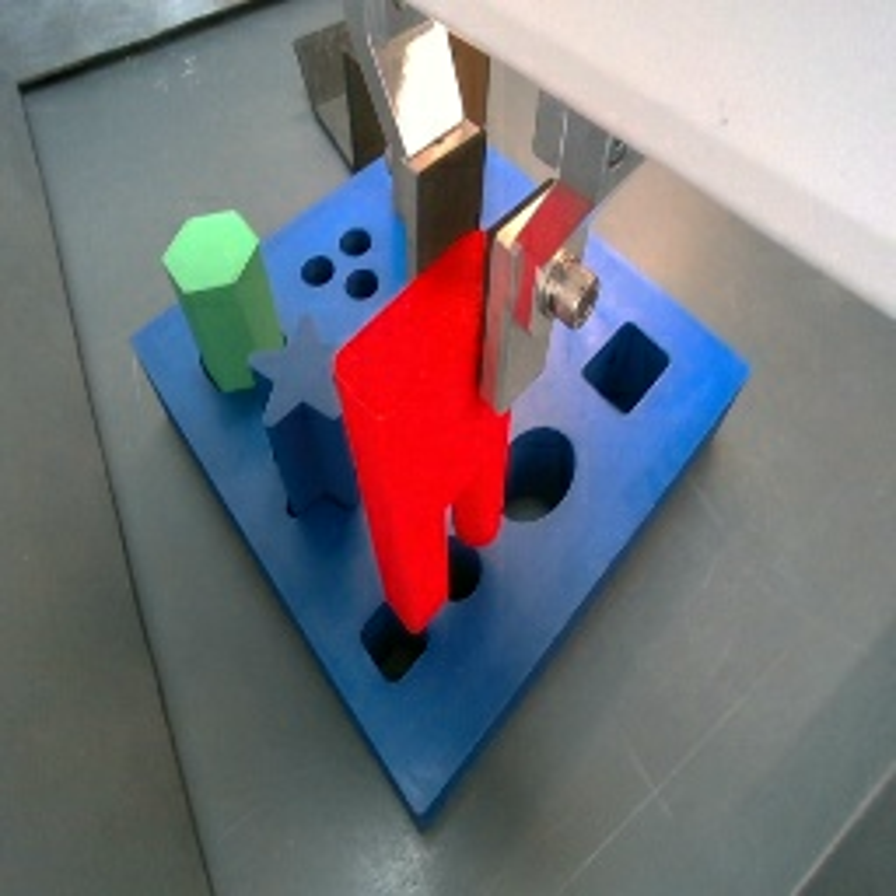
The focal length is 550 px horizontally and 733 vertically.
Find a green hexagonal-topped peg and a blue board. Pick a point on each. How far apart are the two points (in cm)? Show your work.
Green hexagonal-topped peg: at (215, 267), depth: about 23.3 cm
Blue board: at (572, 446), depth: about 25.9 cm
Difference in the image plane: about 16.9 cm
Depth difference = 25.9 - 23.3 = 2.6 cm
Total distance = sqrt(difference in the image plane^2 + depth difference^2) = sqrt(16.9^2 + 2.6^2) = 17.1 cm
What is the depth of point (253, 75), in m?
0.48
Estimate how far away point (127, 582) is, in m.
0.27
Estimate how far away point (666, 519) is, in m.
0.30
